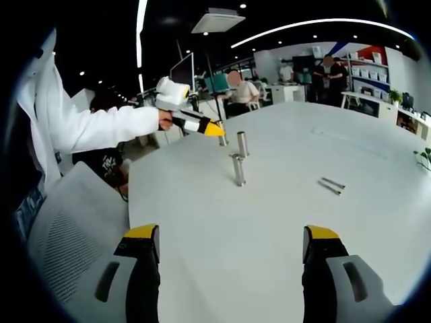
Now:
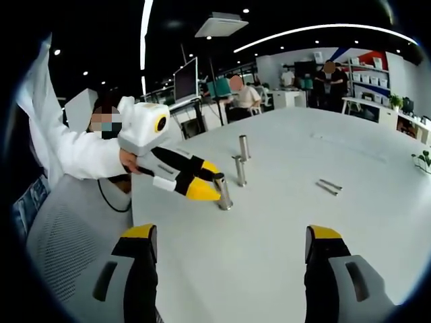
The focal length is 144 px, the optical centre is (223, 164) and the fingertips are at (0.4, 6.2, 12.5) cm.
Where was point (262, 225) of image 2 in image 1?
[262, 227]
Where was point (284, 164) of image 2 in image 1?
[284, 162]
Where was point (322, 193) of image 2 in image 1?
[324, 192]
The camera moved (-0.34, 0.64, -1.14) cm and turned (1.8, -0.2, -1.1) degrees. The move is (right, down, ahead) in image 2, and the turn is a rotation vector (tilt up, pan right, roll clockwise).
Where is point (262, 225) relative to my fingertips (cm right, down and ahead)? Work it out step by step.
In image 1: (262, 227)
Lens distortion: small
Without the rotation = (262, 227) rotated by (-1.8, 0.2, 1.1) degrees = (262, 233)
Shift in y = 233 - 225 = 8 px, too small to triangulate
Estimated depth: about 19.2 cm
Right of the camera: about 5.7 cm
Down from the camera: about 8.9 cm
From the fingertips = (right, down, depth) - fingertips = (5.7, 8.9, 19.2) - (0.4, 6.2, 12.5) = (5.3, 2.7, 6.7) cm
If I closed now, would that point be between the fingertips? no
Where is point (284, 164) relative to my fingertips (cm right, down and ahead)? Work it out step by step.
In image 1: (284, 162)
Lens distortion: small
Without the rotation = (284, 162) rotated by (-1.8, 0.2, 1.1) degrees = (285, 168)
Shift in y = 168 - 164 = 4 px, too small to triangulate
Estimated depth: about 31.8 cm
Right of the camera: about 14.4 cm
Down from the camera: about -0.1 cm
From the fingertips = (right, down, depth) - fingertips = (14.4, -0.1, 31.8) - (0.4, 6.2, 12.5) = (14.0, -6.3, 19.3) cm
If I closed now, would that point be between the fingertips? no
